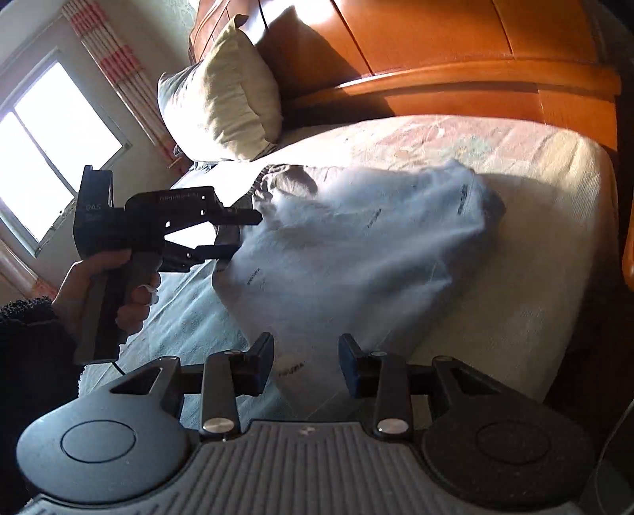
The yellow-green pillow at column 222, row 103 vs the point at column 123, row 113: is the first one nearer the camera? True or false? true
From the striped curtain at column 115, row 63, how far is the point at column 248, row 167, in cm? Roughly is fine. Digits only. 225
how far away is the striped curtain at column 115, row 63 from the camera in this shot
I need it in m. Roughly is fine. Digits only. 1.57
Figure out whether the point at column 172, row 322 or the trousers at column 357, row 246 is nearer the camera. trousers at column 357, row 246
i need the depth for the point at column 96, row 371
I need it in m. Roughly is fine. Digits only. 0.38
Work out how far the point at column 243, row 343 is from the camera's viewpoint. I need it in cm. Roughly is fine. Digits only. 24
